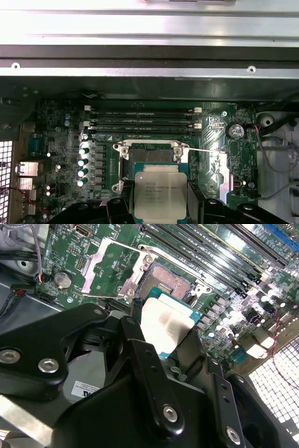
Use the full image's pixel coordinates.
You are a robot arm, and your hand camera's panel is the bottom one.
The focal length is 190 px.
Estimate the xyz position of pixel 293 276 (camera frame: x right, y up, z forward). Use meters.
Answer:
(0.171, 0.070, 0.217)

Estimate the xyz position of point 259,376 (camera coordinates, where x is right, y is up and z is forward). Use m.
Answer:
(0.149, -0.056, 0.247)

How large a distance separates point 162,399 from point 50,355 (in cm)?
4.4

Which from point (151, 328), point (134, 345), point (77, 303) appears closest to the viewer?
point (134, 345)

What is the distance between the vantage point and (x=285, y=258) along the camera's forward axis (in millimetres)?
204

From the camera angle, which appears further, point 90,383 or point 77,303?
point 77,303

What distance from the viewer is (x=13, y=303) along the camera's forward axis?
8.20 inches

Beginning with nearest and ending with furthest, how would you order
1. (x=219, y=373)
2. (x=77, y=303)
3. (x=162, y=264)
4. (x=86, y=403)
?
(x=86, y=403)
(x=219, y=373)
(x=162, y=264)
(x=77, y=303)

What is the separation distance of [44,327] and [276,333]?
0.886 ft

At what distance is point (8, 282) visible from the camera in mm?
232

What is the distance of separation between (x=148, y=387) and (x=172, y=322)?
3.38 inches

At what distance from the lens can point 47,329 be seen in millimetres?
77

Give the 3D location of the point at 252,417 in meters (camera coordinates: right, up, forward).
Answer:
(0.053, -0.042, 0.094)

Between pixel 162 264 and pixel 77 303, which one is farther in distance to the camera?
pixel 77 303

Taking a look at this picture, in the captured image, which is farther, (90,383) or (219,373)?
(90,383)

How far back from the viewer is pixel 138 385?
0.073 meters

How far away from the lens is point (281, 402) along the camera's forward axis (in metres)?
0.209

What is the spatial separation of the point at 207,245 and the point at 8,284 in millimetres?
245

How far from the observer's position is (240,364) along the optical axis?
0.919 feet

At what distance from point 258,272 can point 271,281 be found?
0.025 m

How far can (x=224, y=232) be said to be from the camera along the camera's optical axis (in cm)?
19.1

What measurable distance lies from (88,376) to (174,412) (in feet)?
0.496

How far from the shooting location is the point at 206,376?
0.105 meters
